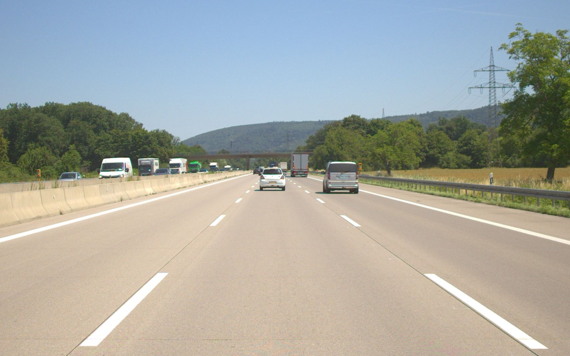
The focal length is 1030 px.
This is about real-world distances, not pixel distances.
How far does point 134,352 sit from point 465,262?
893 cm

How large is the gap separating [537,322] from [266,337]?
9.20 feet

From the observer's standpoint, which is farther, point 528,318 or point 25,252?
point 25,252

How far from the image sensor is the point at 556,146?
2866 inches

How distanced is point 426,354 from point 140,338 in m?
2.53

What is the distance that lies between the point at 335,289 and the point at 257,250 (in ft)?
19.1

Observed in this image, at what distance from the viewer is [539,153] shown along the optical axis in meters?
74.5

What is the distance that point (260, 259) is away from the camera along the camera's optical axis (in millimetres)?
16873

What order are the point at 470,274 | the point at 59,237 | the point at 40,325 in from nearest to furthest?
the point at 40,325, the point at 470,274, the point at 59,237

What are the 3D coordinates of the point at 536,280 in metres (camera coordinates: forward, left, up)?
(13.90, -3.40, -1.38)

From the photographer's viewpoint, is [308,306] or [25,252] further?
[25,252]

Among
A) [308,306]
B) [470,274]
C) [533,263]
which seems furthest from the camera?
[533,263]

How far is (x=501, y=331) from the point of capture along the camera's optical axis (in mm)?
9572

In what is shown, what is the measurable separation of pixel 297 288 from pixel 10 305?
362 cm

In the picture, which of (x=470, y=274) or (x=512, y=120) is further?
(x=512, y=120)

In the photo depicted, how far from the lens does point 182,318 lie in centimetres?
1029

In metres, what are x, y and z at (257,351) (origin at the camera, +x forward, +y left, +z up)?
(8.54, 0.22, -1.43)

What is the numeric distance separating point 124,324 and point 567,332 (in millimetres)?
4195

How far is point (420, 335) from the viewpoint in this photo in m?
9.34

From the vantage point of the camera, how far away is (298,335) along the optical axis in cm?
931

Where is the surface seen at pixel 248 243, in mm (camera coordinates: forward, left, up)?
(20207, 707, -1268)

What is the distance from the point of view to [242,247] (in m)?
19.3

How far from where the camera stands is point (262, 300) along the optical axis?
11.8 metres
